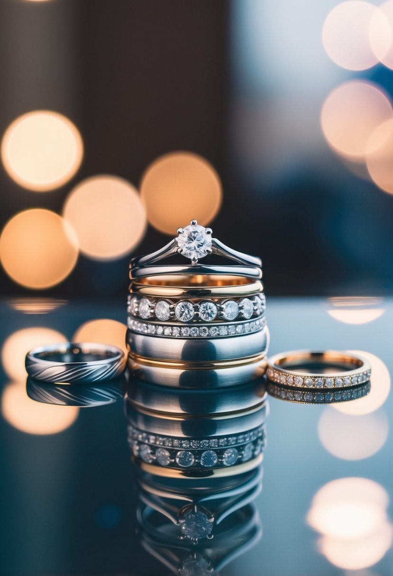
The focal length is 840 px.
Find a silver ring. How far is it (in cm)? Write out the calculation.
Location: (198, 347)
Endpoints: (128, 347), (267, 346)
Span in pixels = √((267 - 128)² + (347 - 346)²) = 139 px
Actual span ≈ 2.1 cm
Depth = focal length × actual span / span in pixels = 840 × 2.1 / 139 = 12.7 cm
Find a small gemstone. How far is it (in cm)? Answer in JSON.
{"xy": [195, 242], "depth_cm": 12.9}
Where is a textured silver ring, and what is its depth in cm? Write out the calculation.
Location: (75, 363)
Endpoints: (24, 364), (125, 362)
Span in pixels = √((125 - 24)² + (364 - 362)²) = 101 px
Actual span ≈ 1.6 cm
Depth = focal length × actual span / span in pixels = 840 × 1.6 / 101 = 13.3 cm
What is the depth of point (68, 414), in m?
0.12
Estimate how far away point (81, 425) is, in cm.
12.0
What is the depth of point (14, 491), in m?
0.10
